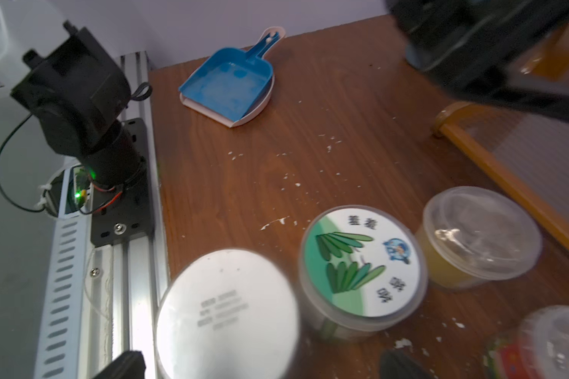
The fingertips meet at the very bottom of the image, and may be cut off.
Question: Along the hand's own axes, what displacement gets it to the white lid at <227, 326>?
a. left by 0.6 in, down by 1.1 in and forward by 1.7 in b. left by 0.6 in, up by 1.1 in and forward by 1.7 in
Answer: a.

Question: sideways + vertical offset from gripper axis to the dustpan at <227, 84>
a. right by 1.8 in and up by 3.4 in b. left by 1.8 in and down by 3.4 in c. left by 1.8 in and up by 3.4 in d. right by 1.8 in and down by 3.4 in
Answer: c.

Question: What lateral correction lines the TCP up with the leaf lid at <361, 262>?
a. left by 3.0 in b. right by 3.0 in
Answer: b.

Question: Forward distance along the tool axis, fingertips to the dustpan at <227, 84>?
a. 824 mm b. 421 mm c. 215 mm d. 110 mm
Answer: b.

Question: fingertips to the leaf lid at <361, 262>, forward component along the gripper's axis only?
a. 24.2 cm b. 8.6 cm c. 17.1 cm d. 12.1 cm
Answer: b.

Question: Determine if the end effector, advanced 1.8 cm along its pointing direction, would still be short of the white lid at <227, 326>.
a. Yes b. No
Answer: a.

